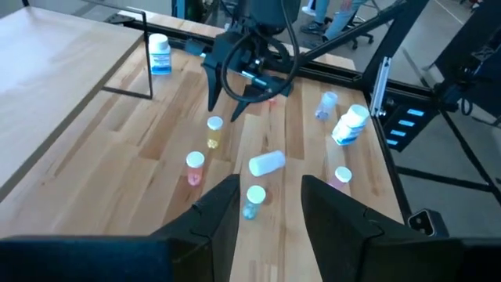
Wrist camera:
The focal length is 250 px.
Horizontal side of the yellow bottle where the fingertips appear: right
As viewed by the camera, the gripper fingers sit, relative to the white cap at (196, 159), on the right.
